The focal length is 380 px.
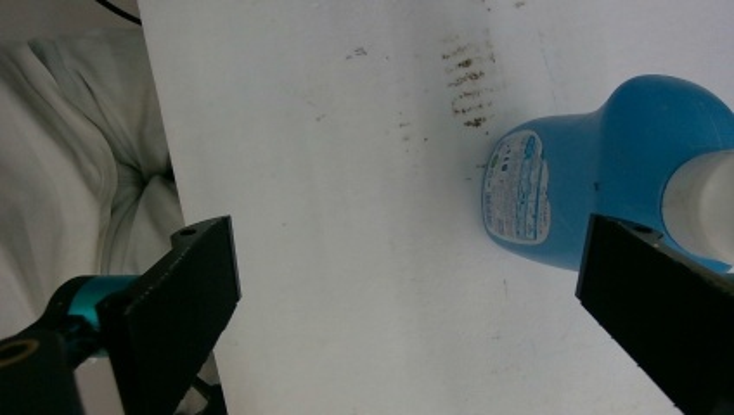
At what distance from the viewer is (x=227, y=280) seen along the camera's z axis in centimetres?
9.5

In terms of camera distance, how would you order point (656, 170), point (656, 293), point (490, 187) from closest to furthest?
point (656, 293)
point (656, 170)
point (490, 187)

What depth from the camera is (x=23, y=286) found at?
363 mm

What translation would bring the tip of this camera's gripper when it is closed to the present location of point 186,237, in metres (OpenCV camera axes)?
(-0.049, 0.000, -0.028)

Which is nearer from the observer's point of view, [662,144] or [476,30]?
[662,144]

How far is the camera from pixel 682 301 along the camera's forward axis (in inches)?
2.64

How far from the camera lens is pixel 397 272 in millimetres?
295

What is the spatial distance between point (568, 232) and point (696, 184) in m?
0.058

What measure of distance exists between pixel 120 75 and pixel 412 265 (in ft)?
1.223

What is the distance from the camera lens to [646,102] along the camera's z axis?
0.129 metres

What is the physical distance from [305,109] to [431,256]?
5.94 inches

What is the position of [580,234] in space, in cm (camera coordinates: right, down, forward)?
(8.6, 1.1, 15.0)

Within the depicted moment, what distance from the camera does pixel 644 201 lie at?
0.390 feet

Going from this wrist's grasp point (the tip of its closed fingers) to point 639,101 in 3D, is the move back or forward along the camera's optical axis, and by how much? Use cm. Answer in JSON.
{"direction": "forward", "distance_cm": 1.8}

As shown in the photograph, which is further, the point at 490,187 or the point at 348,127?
the point at 348,127

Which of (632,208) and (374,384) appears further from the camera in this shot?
(374,384)

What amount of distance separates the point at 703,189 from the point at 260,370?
301 millimetres

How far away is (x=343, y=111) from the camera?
292mm

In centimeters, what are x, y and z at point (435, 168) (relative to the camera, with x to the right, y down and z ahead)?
(5.3, -3.0, 29.1)

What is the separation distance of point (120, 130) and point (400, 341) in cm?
38.0

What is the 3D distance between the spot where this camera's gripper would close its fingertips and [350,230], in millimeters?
184

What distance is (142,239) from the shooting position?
41.9 centimetres

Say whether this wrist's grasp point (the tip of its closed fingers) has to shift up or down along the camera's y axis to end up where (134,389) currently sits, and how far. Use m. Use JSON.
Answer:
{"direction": "down", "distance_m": 0.024}

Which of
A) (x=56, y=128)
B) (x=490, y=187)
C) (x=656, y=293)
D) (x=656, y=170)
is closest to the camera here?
(x=656, y=293)

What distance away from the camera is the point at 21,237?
0.365 meters

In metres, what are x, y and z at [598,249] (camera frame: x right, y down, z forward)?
(0.055, 0.010, 0.090)

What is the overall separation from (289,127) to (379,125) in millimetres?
70
